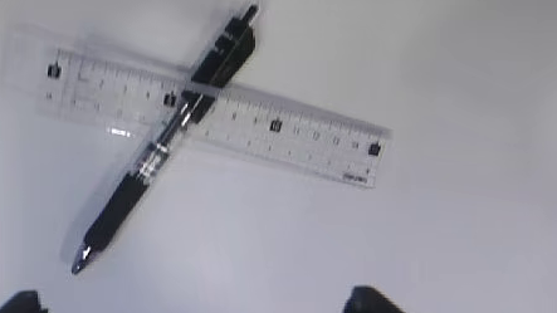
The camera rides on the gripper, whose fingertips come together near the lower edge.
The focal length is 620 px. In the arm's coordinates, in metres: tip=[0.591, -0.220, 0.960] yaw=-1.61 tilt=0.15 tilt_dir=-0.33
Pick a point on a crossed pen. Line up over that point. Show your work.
Crossed pen: at (160, 145)
Where the gripper would land: (168, 135)
Gap right in the picture ≈ -0.004 m
Gap up in the picture ≈ -0.004 m
Picture right, in the arm's axes = (cos(yaw), sin(yaw)) = (cos(-1.61), sin(-1.61)) = (-0.039, -0.999)
Picture up, in the arm's axes = (-sin(yaw), cos(yaw)) = (0.999, -0.039)
Move = gap right * picture right + gap up * picture up = -0.004 * (-0.039, -0.999) + (-0.004) * (0.999, -0.039) = (-0.004, 0.004) m
Goal = tip + move = (0.591, -0.220) + (-0.004, 0.004) = (0.587, -0.216) m
Length of the move = sqrt((-0.004)^2 + 0.004^2) = 0.006 m
Lined up already (within 0.02 m)? 0.006 < 0.02, so yes
